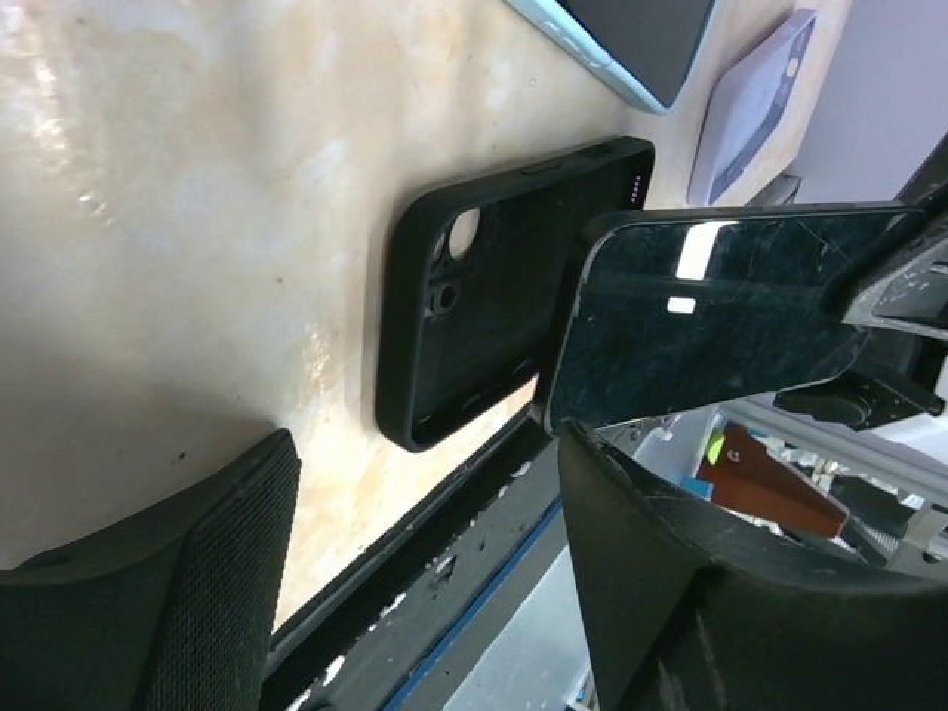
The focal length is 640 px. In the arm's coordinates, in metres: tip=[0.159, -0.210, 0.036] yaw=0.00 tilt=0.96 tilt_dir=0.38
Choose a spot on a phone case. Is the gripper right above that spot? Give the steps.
Phone case: at (480, 296)
Spot straight below the gripper: (342, 395)
Gap right in the image ≈ 0.056 m
Gap up in the image ≈ 0.007 m
Image right, in the arm's axes = (cos(yaw), sin(yaw)) = (cos(0.00), sin(0.00)) = (1.000, 0.000)
Image up, in the arm's axes = (-sin(yaw), cos(yaw)) = (0.000, 1.000)
Move = gap right × image right + gap up × image up = 0.056 × (1.000, 0.000) + 0.007 × (0.000, 1.000) = (0.056, 0.007) m
Target = tip + move = (0.159, -0.210) + (0.056, 0.007) = (0.215, -0.203) m
Distance to move = √(0.056² + 0.007²) = 0.056 m
Lined up (within 0.02 m)? 0.056 ≥ 0.02, so no
